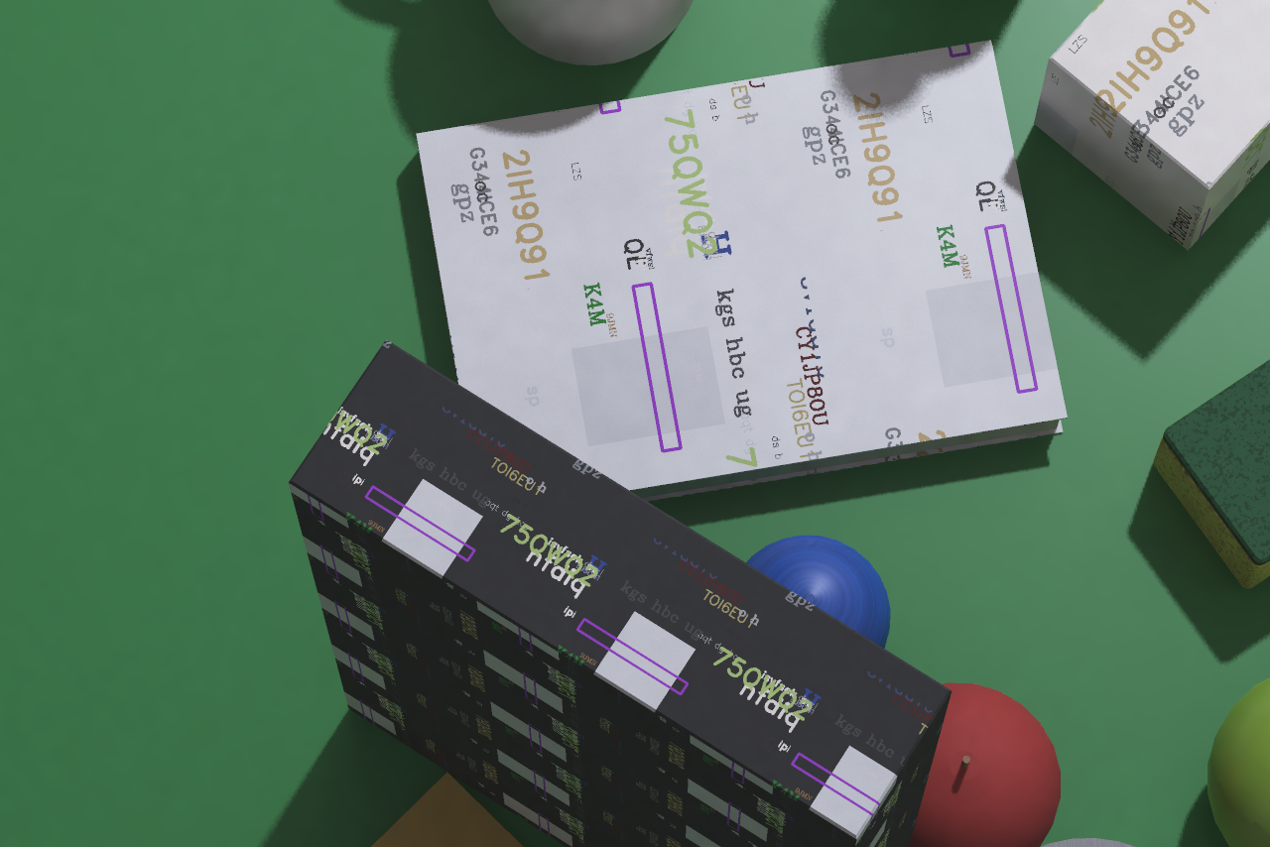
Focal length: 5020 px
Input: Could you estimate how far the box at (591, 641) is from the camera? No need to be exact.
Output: Roughly 143 cm from the viewpoint.
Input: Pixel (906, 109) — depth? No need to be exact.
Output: That's 178 cm.
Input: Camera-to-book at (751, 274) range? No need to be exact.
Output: 176 cm from the camera.
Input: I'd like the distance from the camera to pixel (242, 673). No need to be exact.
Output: Maybe 175 cm.
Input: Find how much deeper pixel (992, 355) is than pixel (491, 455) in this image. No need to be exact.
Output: Approximately 31 cm.
